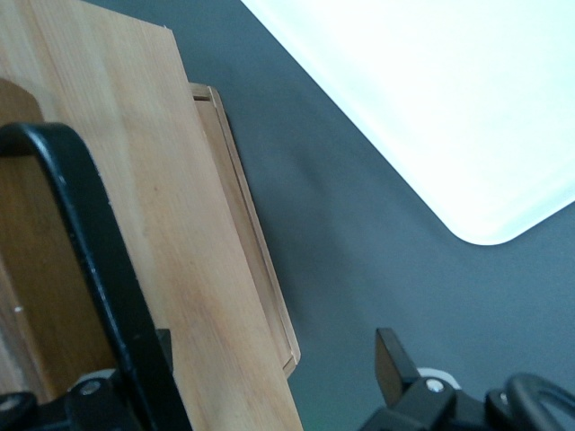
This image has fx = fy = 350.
Is the surface at [239, 394] out past 270 mm from the camera?
a) Yes b) No
b)

How far from the camera would you say the handle located at [91, 243] is?
a) 163 mm b) 103 mm
b)

Give me the range from the camera to the surface at [164, 72].
a) 32 mm b) 106 mm c) 194 mm d) 58 mm
c)

ok so the surface at [43, 255] and the surface at [230, 24], which one is further away from the camera in this shot
a) the surface at [230, 24] b) the surface at [43, 255]
a)

